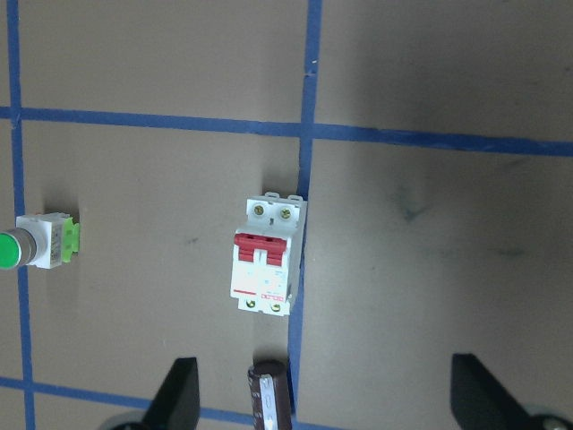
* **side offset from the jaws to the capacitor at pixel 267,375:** 29 millimeters to the left
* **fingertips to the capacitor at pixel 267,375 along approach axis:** 144 millimeters
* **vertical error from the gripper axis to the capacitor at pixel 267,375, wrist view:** 78 millimeters down
